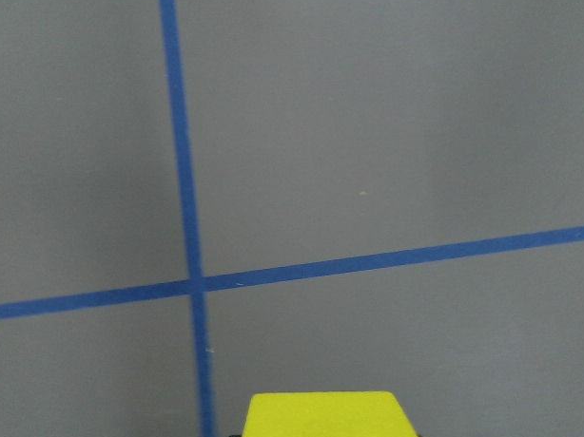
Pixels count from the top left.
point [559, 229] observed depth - 29.9 cm.
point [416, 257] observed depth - 29.6 cm.
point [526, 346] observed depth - 30.1 cm.
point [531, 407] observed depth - 30.3 cm.
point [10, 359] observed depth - 28.7 cm.
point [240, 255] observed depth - 29.0 cm.
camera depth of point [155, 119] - 28.5 cm.
